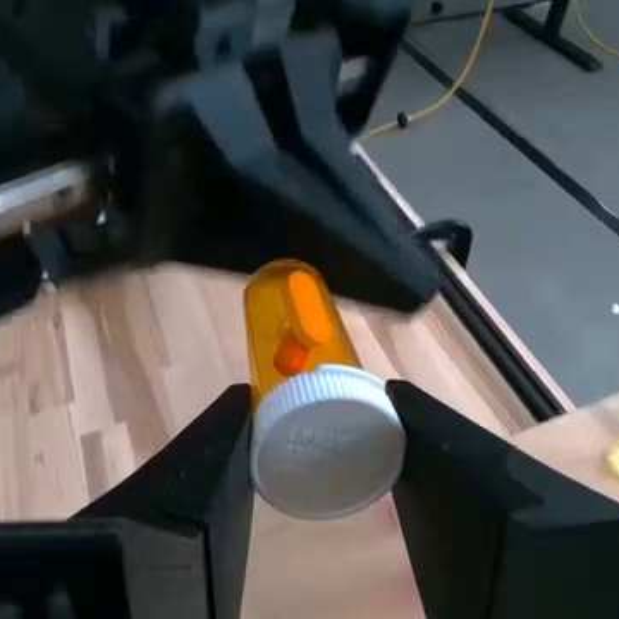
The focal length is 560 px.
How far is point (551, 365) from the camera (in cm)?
159.1
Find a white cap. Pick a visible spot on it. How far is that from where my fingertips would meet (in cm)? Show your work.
Where the fingertips would meet: pixel (324, 404), depth ≈ 10.9 cm
White cap: pixel (325, 427), depth ≈ 8.8 cm
Ahead = object depth - fingertip depth = 8.8 - 10.9 = -2.1 cm
Right of the fingertips ≈ -0.2 cm
Down from the fingertips ≈ 0.0 cm
Total distance = √(ahead² + right² + down²) = √((-2.1)² + (-0.2)² + 0.0²) = 2.1 cm
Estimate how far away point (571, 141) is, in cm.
232.5
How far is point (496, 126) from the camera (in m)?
2.410
